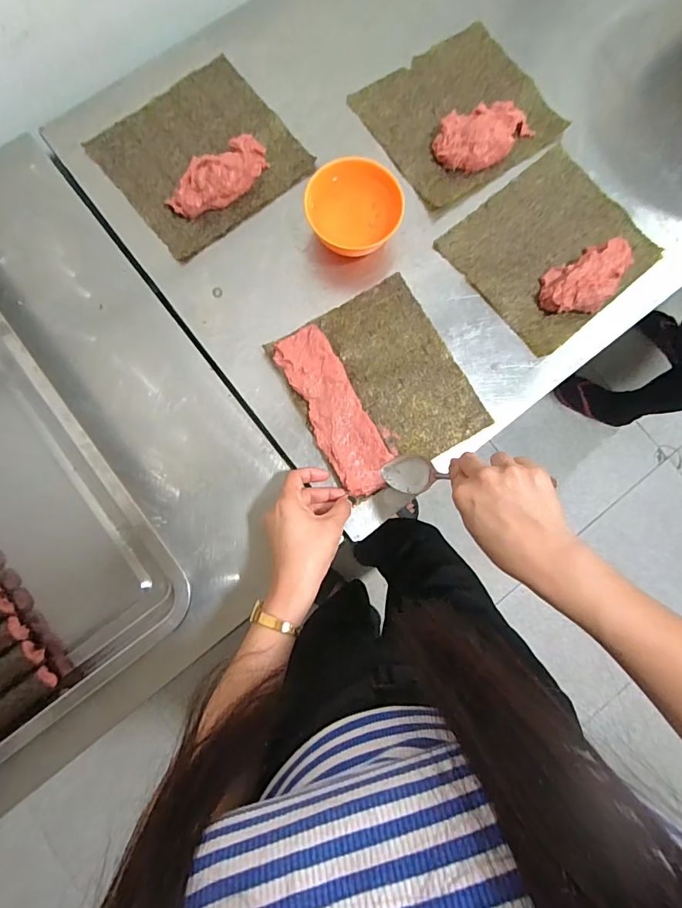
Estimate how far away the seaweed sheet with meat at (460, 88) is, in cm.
52.8
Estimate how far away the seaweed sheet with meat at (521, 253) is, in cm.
50.9
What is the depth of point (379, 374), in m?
0.478
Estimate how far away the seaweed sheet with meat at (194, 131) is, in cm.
50.4
